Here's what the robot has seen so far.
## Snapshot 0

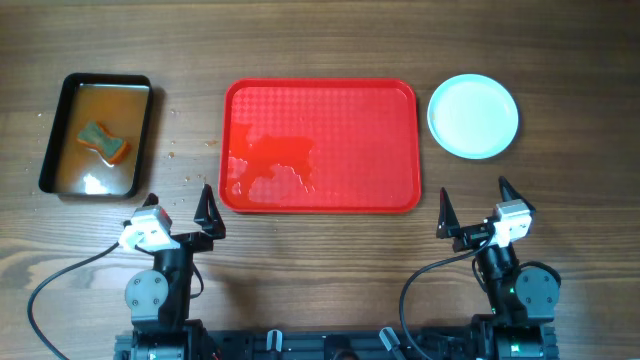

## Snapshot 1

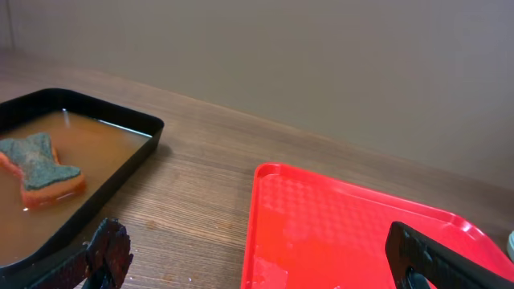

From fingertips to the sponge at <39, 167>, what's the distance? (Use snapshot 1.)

around 0.280 m

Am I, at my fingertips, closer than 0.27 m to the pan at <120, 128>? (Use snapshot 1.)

nope

